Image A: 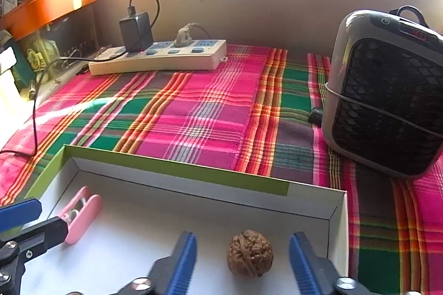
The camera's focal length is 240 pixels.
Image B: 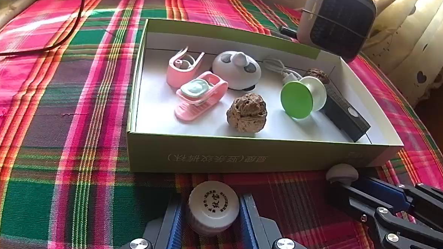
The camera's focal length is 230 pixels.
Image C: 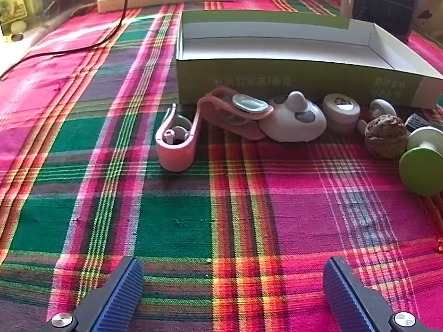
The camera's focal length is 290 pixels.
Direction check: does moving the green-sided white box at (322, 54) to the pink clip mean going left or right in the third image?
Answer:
left
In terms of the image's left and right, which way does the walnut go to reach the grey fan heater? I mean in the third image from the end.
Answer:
right
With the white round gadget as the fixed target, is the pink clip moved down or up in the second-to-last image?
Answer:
down
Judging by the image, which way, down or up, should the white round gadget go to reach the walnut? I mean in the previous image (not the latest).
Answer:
up
